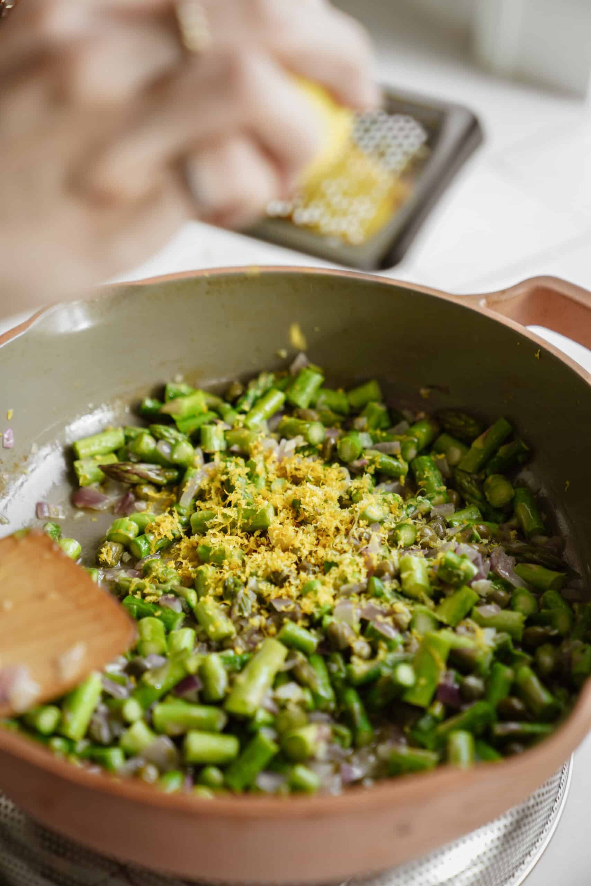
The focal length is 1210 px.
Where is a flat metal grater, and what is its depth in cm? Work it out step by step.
Pixel: (377, 183)
Edge pixels: (298, 249), (466, 109)
Span in the image = √((466 - 298)² + (249 - 109)²) = 219 px
Actual span ≈ 12.0 cm
Depth = focal length × actual span / span in the image = 1210 × 12.0 / 219 = 66.3 cm
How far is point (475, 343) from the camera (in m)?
0.494
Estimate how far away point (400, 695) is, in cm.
42.4
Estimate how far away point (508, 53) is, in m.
0.772
